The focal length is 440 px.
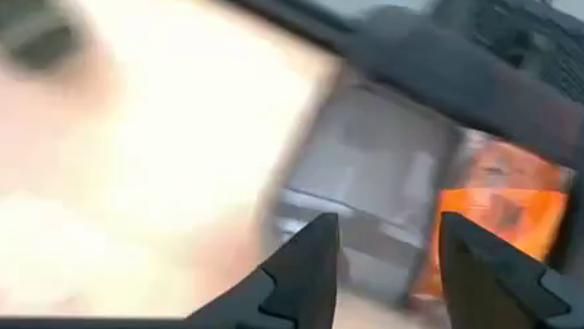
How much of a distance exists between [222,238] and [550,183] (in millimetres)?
210

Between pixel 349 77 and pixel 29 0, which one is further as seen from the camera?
pixel 349 77

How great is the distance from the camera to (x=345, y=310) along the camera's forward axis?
264 millimetres

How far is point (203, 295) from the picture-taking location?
257mm

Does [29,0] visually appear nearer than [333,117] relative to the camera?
Yes

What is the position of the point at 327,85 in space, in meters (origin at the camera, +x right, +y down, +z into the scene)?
(0.024, -0.052, 0.287)

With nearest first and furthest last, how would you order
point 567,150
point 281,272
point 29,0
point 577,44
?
point 281,272
point 29,0
point 567,150
point 577,44

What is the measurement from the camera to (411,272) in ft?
0.892

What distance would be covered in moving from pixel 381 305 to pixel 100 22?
24.3 cm

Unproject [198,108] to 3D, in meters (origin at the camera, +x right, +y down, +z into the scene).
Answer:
(-0.056, -0.034, 0.275)

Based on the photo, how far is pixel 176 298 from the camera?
0.836 feet

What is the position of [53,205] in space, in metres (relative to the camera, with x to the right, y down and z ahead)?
(-0.130, 0.022, 0.257)

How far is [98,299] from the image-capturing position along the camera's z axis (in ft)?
0.822

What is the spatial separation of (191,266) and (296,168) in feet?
0.273

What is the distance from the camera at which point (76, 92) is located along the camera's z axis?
0.269 metres

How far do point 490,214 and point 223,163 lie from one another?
168 millimetres

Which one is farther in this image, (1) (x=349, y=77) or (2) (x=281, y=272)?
(1) (x=349, y=77)

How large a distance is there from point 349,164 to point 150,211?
4.78 inches

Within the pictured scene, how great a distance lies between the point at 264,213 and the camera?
0.268 meters

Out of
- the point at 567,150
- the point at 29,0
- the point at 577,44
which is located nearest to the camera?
the point at 29,0

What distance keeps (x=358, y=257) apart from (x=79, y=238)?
15.9 centimetres

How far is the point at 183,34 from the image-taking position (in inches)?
11.10

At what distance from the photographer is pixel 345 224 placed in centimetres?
27.3
